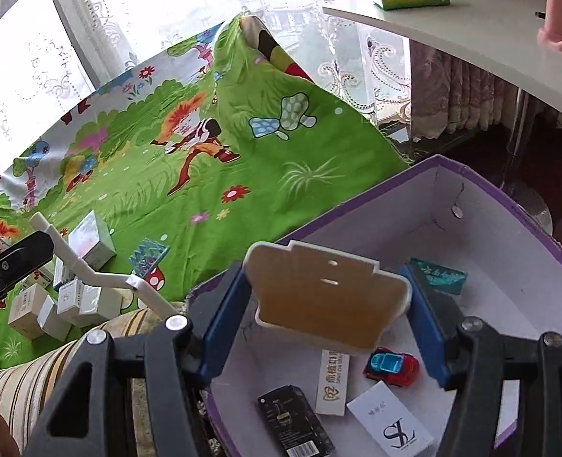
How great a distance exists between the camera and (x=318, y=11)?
0.61 meters

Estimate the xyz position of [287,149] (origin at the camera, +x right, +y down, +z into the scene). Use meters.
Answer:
(0.007, -0.094, 0.346)

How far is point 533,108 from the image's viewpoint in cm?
45.2

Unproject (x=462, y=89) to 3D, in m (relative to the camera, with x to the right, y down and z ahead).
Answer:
(0.622, -0.472, 0.800)

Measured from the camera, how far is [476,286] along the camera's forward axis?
0.930 feet

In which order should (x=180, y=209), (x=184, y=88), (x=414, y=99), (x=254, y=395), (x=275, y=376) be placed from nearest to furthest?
(x=254, y=395), (x=275, y=376), (x=180, y=209), (x=184, y=88), (x=414, y=99)

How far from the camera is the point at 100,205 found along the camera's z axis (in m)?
0.47

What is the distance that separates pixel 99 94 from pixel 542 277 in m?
0.92

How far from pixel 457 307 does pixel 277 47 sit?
1.356 feet

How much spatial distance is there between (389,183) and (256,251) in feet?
0.68

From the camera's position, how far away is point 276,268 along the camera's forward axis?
0.11m

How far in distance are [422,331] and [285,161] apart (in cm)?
27.5

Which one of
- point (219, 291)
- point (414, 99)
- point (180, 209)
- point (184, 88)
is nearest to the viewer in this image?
point (219, 291)

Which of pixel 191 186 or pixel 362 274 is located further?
pixel 191 186

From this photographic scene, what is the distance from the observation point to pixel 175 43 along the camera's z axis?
61.5 cm

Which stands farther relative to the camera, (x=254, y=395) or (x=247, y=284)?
(x=254, y=395)

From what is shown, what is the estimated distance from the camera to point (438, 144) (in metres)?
0.95

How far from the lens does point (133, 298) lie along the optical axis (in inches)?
12.20

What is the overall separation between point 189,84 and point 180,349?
24.37 inches

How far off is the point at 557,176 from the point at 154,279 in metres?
1.43

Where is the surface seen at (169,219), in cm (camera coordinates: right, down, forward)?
(-14.7, -0.8, 36.9)

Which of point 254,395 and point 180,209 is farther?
point 180,209

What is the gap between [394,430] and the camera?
208 millimetres
